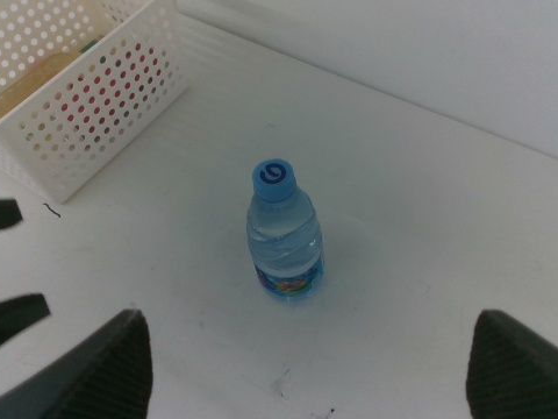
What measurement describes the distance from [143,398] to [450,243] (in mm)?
474

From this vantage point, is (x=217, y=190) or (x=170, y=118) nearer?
(x=217, y=190)

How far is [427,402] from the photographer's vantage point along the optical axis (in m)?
0.451

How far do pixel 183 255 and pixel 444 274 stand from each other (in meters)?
0.266

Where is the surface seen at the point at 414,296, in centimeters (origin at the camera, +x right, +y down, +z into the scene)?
(13.1, 8.4, 51.0)

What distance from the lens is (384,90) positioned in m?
0.684

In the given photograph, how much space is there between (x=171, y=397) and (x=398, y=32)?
45.6 cm

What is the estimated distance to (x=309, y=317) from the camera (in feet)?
1.645

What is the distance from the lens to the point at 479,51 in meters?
0.558

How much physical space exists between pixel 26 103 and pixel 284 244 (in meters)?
0.273

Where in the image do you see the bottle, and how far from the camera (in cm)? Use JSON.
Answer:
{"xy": [285, 233], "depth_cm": 40.9}

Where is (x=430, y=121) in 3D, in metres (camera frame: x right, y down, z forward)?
(0.183, -0.106, 0.634)

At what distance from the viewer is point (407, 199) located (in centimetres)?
57.5

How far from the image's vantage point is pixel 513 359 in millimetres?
97

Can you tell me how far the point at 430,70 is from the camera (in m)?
0.615

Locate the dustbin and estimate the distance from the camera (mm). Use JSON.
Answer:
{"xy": [61, 92], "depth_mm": 511}

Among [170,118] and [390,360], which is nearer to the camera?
[390,360]

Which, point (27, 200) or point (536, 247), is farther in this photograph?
point (27, 200)

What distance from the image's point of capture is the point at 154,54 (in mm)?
606
